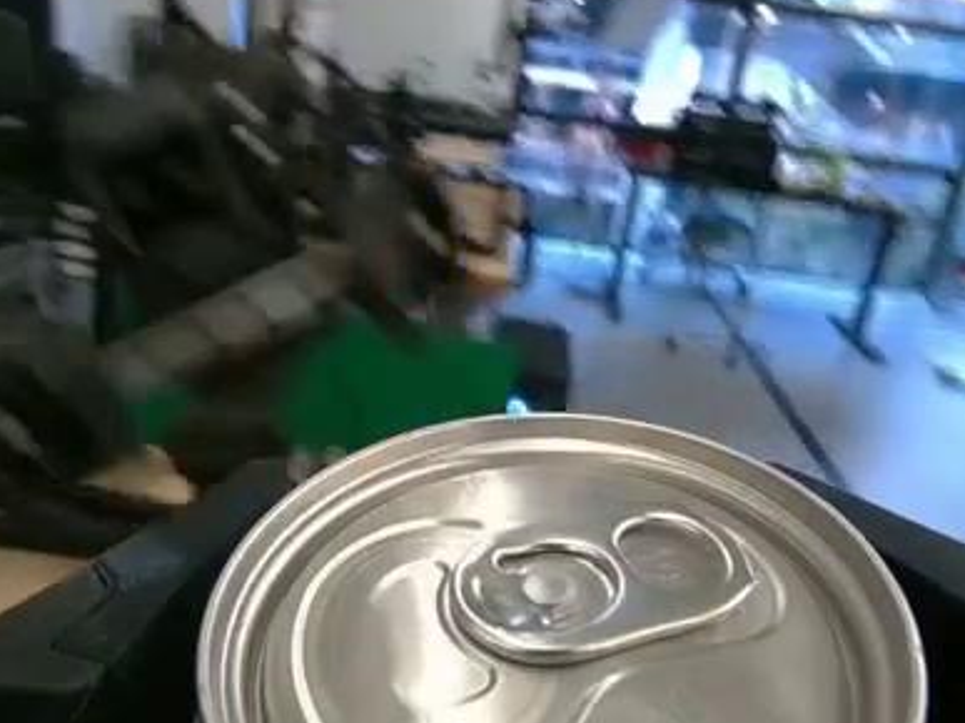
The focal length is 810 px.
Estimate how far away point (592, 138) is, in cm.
384.0
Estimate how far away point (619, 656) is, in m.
0.072
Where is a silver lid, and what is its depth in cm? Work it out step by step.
Position in the image: (557, 624)
Edges: (205, 619), (911, 619)
Apparent size = 911 − 205 = 706 px
True size ≈ 6.5 cm
Depth = focal length × true size / apparent size = 810 × 6.5 / 706 = 7.5 cm
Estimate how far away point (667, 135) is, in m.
3.815
